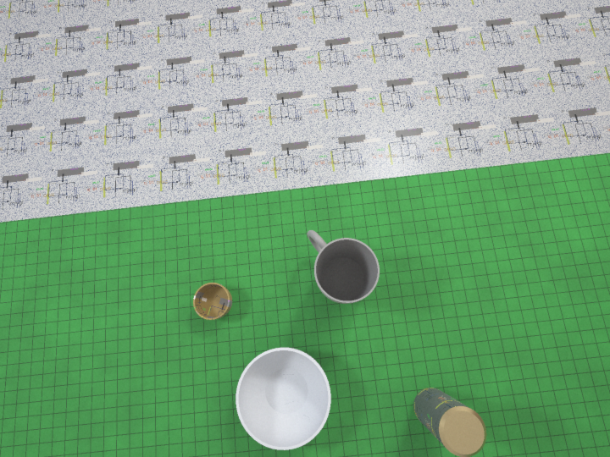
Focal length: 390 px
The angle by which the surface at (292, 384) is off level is 0 degrees.
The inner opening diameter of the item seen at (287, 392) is 12.3 centimeters.
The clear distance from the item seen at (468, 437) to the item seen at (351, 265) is 15.6 centimeters.
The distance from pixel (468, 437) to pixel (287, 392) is 25.4 centimeters.
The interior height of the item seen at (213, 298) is 2.6 centimeters.
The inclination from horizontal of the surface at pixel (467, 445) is 0 degrees.
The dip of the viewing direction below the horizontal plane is 76 degrees.
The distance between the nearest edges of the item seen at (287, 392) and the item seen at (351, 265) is 8.2 centimeters.
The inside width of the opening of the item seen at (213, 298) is 5.1 centimeters.
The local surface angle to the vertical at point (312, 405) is 51 degrees.
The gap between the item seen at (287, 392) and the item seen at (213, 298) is 8.1 centimeters.
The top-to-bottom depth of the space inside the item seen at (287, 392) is 5.1 centimeters.
